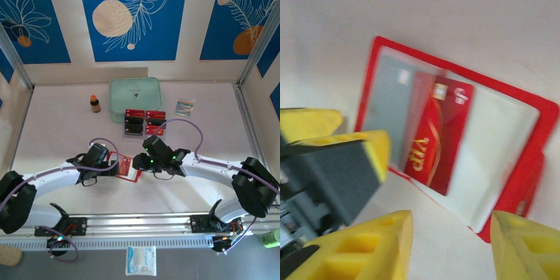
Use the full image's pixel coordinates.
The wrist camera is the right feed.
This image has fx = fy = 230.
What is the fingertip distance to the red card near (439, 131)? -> I estimate 91 millimeters.
